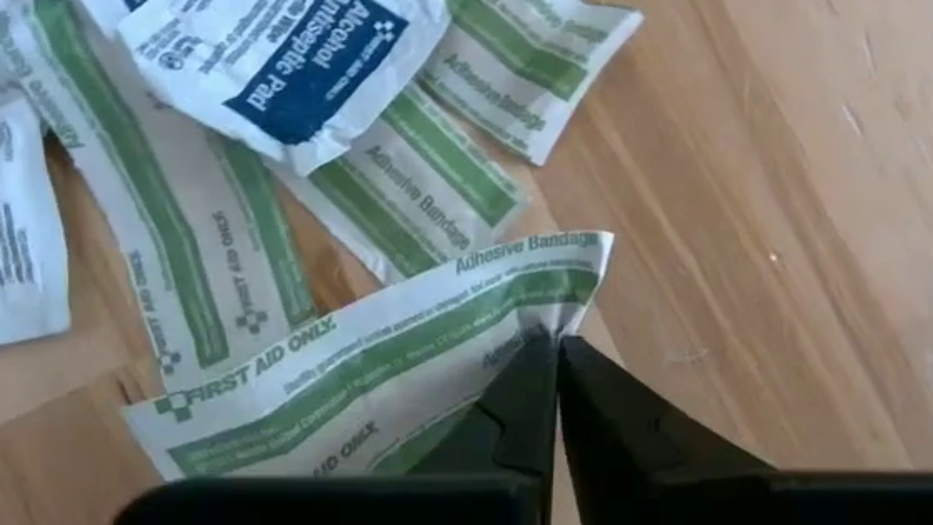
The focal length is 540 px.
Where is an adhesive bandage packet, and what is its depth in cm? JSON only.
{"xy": [179, 182], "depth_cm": 8.5}
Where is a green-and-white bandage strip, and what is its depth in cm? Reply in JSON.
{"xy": [339, 405], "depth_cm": 9.2}
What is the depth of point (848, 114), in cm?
9.2
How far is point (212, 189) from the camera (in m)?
0.09
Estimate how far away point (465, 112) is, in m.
0.09
